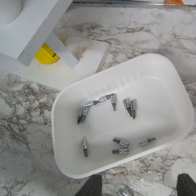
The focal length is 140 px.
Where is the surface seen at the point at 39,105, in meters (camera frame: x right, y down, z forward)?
(-0.140, 0.019, 0.402)

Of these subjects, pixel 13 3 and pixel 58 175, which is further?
pixel 58 175

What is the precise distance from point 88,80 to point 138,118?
0.126 m

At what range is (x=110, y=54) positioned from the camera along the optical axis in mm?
370

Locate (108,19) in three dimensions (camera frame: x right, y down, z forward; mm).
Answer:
(36, -214, 418)

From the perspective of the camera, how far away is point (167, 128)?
0.244m

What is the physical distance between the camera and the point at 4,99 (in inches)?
18.04

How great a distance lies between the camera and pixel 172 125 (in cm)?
24.2

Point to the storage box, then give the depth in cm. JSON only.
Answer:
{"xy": [159, 83], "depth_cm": 28.2}

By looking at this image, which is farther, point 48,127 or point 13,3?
point 48,127

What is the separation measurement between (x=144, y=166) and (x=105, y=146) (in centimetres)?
8.8

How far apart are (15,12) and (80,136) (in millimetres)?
225

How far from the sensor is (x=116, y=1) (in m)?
0.439

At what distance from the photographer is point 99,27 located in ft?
1.382

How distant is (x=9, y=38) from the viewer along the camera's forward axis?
0.241m

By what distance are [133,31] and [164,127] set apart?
0.843ft

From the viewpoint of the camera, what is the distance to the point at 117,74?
28.4 centimetres

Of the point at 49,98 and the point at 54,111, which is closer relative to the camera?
the point at 54,111
